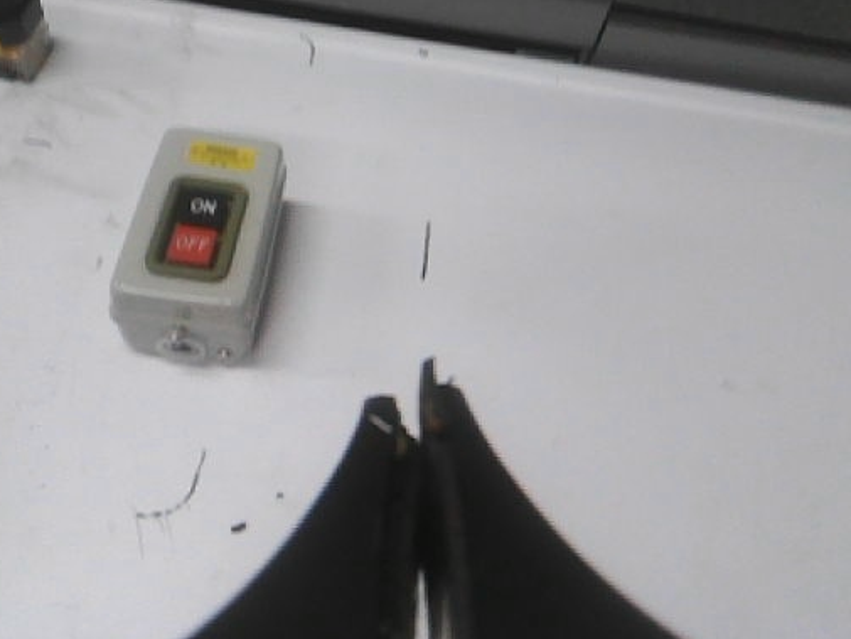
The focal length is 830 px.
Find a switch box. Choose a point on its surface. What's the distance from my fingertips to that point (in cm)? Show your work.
Where the fingertips would meet: at (422, 457), depth ≈ 11.7 cm
Switch box: at (194, 262), depth ≈ 33.6 cm
Forward = object depth - fingertip depth = 33.6 - 11.7 = 21.9 cm
Right of the fingertips ≈ -8.7 cm
Down from the fingertips ≈ -1.9 cm
Distance = √(forward² + right² + down²) = √(21.9² + (-8.7)² + (-1.9)²) = 23.6 cm
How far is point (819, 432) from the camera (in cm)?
38.8
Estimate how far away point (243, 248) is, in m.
0.34
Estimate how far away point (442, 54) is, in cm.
51.4
